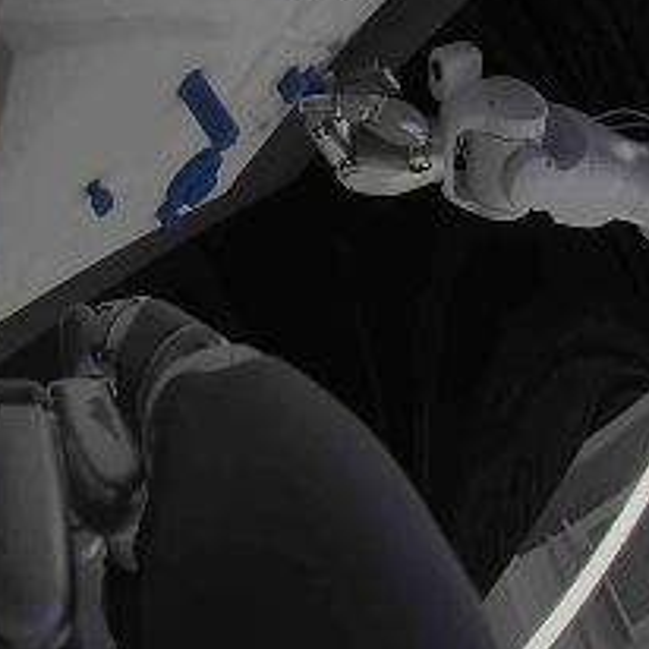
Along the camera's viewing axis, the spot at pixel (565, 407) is 122cm out.
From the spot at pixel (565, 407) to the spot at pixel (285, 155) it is 105cm.
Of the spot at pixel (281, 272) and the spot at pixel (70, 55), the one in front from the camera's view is the spot at pixel (70, 55).
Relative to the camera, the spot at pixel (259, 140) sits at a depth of 46cm.
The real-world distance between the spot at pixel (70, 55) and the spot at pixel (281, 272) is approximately 82cm.
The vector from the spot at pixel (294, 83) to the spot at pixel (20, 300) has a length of 26cm.
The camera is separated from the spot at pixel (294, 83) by 34cm.
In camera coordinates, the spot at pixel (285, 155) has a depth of 67cm.
